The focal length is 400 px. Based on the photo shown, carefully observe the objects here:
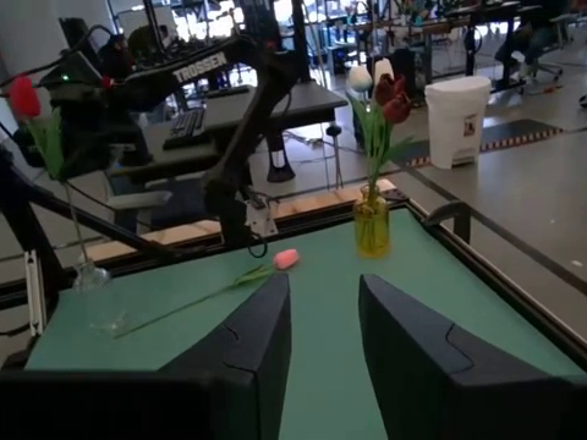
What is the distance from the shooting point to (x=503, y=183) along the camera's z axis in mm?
2740

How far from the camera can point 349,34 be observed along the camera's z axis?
512.0 centimetres

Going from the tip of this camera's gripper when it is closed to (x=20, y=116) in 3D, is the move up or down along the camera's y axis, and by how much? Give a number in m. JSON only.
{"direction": "up", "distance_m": 0.158}

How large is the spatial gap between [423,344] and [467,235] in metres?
0.804

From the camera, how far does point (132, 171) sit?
3.983 feet

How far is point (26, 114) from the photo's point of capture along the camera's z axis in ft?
1.731

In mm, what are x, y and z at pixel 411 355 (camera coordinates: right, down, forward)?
(21, 24, 69)

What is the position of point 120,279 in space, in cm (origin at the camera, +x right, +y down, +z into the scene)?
(-33.9, 11.6, 76.8)

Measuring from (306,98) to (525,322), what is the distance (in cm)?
103.2

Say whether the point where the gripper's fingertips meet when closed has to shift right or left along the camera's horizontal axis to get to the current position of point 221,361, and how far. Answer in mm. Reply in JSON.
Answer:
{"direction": "left", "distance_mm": 20}

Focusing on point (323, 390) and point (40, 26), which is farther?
point (40, 26)

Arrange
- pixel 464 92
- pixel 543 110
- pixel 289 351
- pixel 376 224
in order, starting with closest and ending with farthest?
1. pixel 289 351
2. pixel 376 224
3. pixel 464 92
4. pixel 543 110

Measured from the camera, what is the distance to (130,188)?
59.35 inches

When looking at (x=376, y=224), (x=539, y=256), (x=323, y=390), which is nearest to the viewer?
(x=323, y=390)

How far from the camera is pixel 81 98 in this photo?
1.854 ft

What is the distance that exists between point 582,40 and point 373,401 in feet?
21.793

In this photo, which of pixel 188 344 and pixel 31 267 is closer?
pixel 188 344

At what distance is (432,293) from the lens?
621mm

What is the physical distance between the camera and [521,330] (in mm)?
531

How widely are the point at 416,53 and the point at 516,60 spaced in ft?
3.849

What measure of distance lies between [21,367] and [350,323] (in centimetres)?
51.3

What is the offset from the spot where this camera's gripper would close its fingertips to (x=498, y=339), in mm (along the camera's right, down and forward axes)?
(263, 140, 415)

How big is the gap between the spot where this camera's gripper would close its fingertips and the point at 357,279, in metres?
0.586

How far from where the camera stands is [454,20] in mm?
4540

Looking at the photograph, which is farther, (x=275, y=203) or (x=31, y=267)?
(x=275, y=203)

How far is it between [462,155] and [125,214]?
2539 millimetres

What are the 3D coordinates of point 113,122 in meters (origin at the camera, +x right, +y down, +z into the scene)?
(-0.268, -0.144, 0.582)
